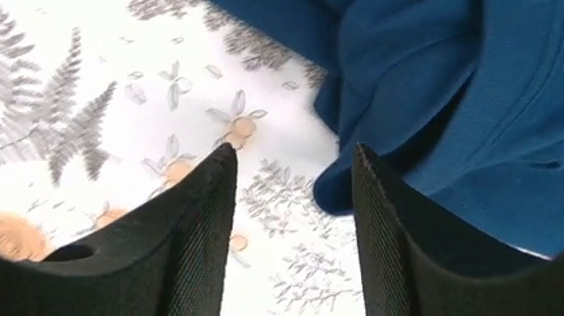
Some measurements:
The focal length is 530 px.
If a person nudged the blue cloth located at x=538, y=76 into line with the gripper, toward which side of the image would they nudge it? Left.
Which sideways direction, as seen in the image, moves the gripper away from the floral cloth located at x=49, y=80? Right.
If a person carried the blue cloth located at x=538, y=76 to the floral cloth located at x=49, y=80, would they be moving it farther from the camera or closer to the camera? Farther.
